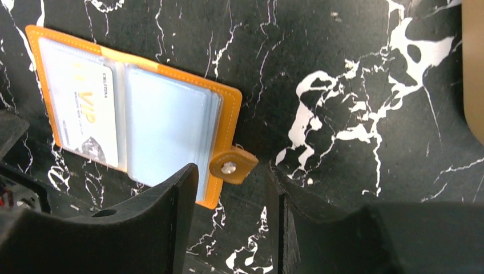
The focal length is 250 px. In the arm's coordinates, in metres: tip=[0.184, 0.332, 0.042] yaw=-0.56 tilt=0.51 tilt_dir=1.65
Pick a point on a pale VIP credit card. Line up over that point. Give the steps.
Pale VIP credit card: pixel (79, 77)
Spot straight below the gripper: (238, 155)
Error right in the image ≈ -0.118 m
Error up in the image ≈ 0.044 m
Image right, in the arm's axes = (cos(yaw), sin(yaw)) = (cos(-0.56), sin(-0.56)) = (0.847, -0.531)
Image up, in the arm's axes = (-sin(yaw), cos(yaw)) = (0.531, 0.847)
Move = error right × image right + error up × image up = -0.118 × (0.847, -0.531) + 0.044 × (0.531, 0.847) = (-0.077, 0.100) m
Target = tip + move = (0.184, 0.332) + (-0.077, 0.100) = (0.107, 0.432) m
Distance to move = √((-0.077)² + 0.100²) = 0.126 m
Lined up to begin with (within 0.02 m)? 0.126 ≥ 0.02, so no
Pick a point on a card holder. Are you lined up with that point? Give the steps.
Card holder: pixel (141, 116)
Spot straight below the gripper: (238, 155)
Error right in the image ≈ -0.071 m
Error up in the image ≈ 0.019 m
Image right, in the arm's axes = (cos(yaw), sin(yaw)) = (cos(-0.56), sin(-0.56)) = (0.847, -0.531)
Image up, in the arm's axes = (-sin(yaw), cos(yaw)) = (0.531, 0.847)
Move = error right × image right + error up × image up = -0.071 × (0.847, -0.531) + 0.019 × (0.531, 0.847) = (-0.050, 0.054) m
Target = tip + move = (0.184, 0.332) + (-0.050, 0.054) = (0.134, 0.386) m
Distance to move = √((-0.050)² + 0.054²) = 0.074 m
Lined up (within 0.02 m)? 0.074 ≥ 0.02, so no
